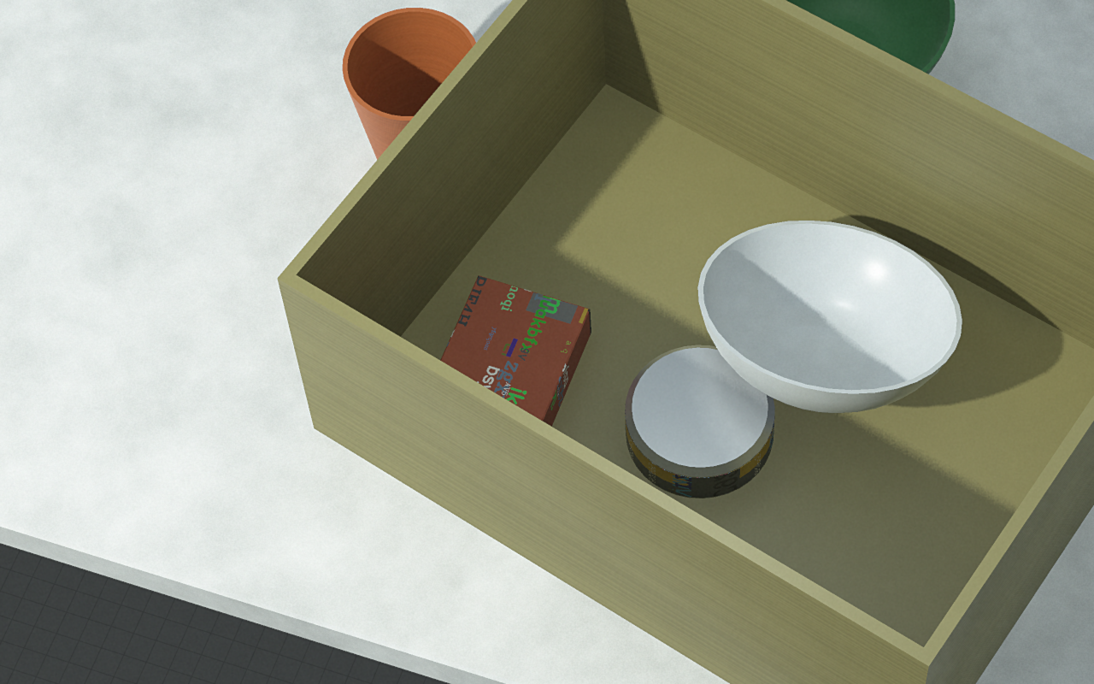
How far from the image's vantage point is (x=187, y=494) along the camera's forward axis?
5.301 feet

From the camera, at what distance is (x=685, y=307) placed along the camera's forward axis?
166.0 centimetres

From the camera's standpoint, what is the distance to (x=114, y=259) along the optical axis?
5.568ft

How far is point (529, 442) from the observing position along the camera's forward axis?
4.756ft

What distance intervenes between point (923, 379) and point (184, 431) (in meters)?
0.43

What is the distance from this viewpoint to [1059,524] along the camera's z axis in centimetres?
150.6

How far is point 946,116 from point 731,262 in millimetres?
157

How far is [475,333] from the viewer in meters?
1.62

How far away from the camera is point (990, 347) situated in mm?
1638

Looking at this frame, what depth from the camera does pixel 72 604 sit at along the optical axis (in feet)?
7.79

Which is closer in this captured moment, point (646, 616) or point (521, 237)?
point (646, 616)

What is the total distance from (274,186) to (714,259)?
291 mm

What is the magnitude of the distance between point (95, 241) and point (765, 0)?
440 mm

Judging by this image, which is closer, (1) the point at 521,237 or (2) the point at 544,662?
(2) the point at 544,662

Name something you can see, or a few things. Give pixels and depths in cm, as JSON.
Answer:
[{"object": "bowl", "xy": [828, 315], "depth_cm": 163.7}]

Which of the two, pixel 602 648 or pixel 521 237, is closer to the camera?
pixel 602 648

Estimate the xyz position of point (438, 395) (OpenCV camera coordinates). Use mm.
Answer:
(-57, 28, 1476)

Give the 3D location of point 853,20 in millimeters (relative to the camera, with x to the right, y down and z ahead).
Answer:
(192, -202, 1757)
